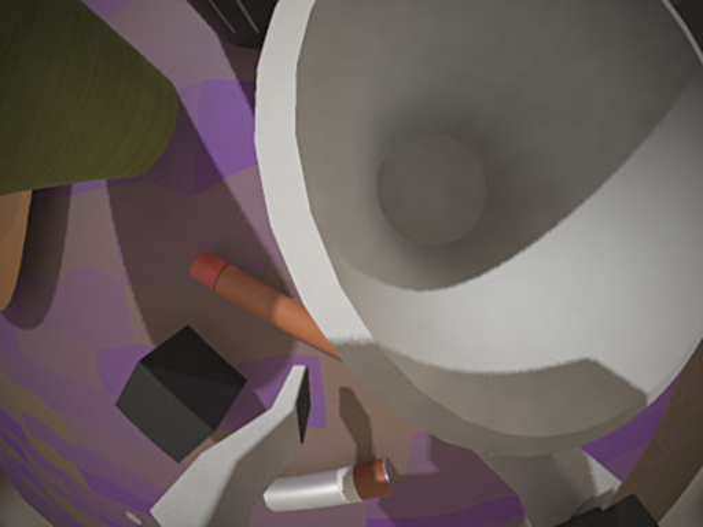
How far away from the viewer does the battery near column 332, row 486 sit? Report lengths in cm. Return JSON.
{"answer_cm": 11.9}
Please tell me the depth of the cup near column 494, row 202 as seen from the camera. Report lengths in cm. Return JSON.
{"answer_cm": 9.8}
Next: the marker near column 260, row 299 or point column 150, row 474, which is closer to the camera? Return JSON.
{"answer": "marker near column 260, row 299"}
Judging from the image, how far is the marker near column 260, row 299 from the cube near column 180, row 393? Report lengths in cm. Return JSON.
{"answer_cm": 4.8}
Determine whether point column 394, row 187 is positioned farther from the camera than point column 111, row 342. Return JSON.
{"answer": false}
